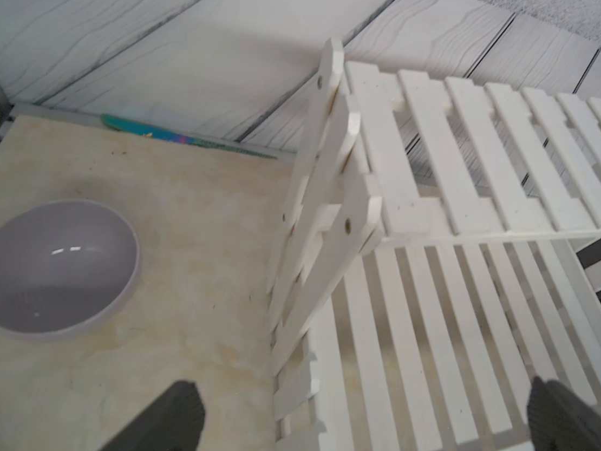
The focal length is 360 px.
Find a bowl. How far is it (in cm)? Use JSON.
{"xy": [54, 269], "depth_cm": 33.3}
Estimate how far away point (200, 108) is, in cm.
44.7
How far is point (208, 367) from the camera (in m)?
0.34
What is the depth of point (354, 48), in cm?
39.8
